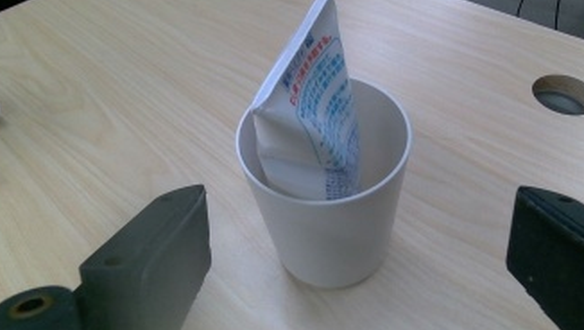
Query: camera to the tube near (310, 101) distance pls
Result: 13.0 cm
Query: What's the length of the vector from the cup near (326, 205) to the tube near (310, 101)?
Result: 3.9 cm
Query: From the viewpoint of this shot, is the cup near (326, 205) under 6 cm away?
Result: no
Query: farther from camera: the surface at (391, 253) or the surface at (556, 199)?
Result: the surface at (391, 253)
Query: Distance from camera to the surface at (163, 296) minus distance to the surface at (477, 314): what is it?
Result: -12.7 cm
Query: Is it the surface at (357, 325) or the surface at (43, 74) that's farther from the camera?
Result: the surface at (43, 74)
